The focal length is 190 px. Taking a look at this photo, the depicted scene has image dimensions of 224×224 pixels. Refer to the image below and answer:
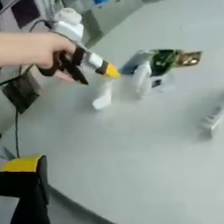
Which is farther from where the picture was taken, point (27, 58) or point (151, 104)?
point (151, 104)

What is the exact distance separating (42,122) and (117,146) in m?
0.280

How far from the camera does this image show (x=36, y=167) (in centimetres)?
9.7

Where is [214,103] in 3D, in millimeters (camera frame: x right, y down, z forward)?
(164, -9, 271)

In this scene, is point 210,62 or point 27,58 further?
point 210,62

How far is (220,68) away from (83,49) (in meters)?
0.284

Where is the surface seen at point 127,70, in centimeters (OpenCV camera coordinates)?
(4.0, -11.2, 49.7)

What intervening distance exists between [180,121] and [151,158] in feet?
0.250

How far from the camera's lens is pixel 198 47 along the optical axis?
41.6 centimetres

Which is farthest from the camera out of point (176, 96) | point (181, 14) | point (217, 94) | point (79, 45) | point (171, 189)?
point (181, 14)

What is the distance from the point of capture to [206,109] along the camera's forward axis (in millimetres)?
271

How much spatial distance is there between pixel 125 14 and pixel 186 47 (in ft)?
8.073

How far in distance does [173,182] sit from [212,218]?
7.0 centimetres

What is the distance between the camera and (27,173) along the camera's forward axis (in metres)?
0.091

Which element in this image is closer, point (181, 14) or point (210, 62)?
point (210, 62)

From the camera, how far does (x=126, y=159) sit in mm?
283

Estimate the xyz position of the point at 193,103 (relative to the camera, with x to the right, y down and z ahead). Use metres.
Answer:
(0.137, -0.012, 0.296)

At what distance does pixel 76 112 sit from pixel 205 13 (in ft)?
1.903

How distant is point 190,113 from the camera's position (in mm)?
283

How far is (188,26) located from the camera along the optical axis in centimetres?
53.6

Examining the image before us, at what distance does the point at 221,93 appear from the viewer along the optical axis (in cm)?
27.6

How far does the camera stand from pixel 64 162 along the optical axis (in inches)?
13.54

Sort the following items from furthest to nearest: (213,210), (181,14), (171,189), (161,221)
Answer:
(181,14), (171,189), (161,221), (213,210)
